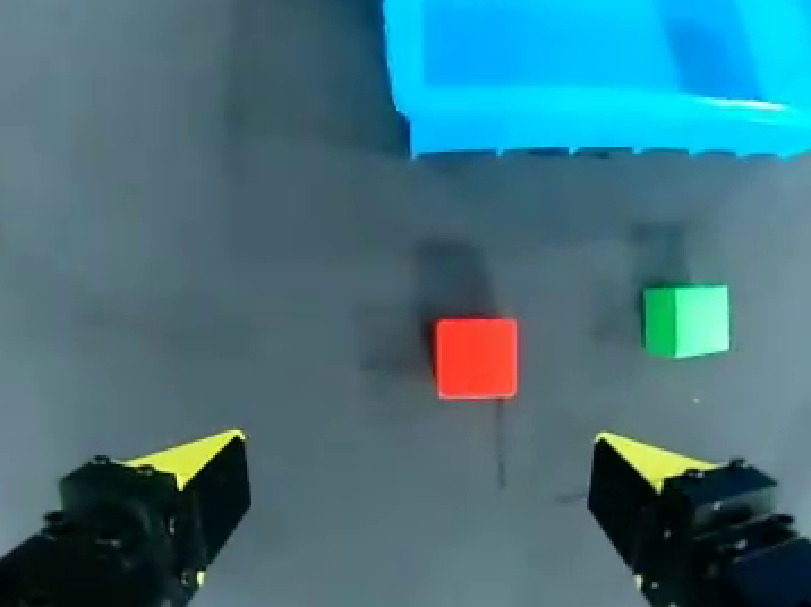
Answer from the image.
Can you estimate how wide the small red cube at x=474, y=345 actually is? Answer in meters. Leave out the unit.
0.031
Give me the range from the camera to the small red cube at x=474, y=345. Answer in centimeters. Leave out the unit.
17.4
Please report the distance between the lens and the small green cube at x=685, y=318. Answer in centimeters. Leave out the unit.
17.5
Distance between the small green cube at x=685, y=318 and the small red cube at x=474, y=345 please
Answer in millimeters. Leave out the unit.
90
